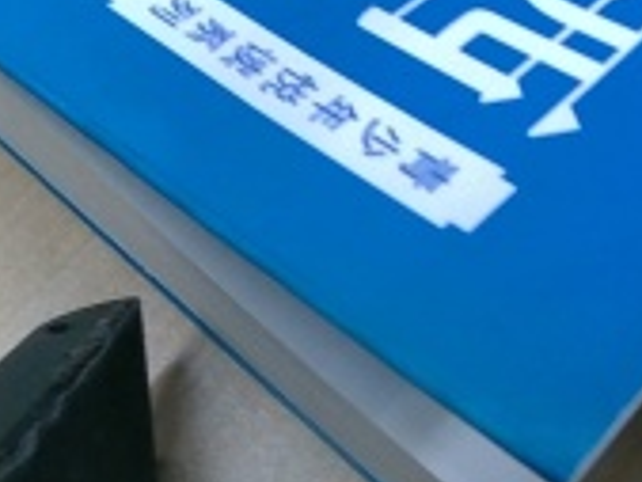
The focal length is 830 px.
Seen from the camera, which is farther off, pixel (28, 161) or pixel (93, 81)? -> pixel (28, 161)
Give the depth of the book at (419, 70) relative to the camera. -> 86 mm
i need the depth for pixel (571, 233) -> 72 mm
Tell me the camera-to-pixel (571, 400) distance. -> 61 mm
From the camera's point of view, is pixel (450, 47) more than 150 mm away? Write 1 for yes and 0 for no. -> 0
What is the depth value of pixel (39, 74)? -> 89 mm
